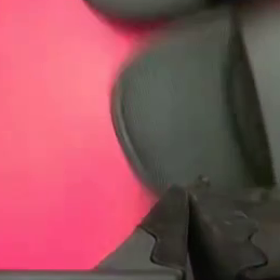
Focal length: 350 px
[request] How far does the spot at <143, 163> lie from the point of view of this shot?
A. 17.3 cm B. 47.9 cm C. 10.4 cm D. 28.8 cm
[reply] A.
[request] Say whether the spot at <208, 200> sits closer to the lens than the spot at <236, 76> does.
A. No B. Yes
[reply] B.
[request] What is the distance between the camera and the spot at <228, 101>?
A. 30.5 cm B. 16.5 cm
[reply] B.
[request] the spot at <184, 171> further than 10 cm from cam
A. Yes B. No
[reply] A.
